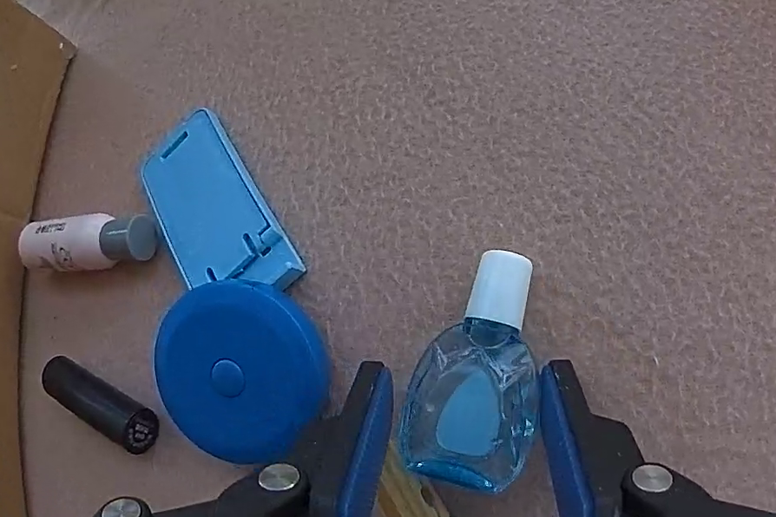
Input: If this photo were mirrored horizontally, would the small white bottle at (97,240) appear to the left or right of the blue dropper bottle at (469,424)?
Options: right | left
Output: right
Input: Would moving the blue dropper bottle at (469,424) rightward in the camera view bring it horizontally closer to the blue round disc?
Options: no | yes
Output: no
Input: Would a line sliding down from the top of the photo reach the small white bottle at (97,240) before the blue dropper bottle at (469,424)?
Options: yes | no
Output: yes
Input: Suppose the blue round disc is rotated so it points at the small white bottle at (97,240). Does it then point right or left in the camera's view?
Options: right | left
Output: left
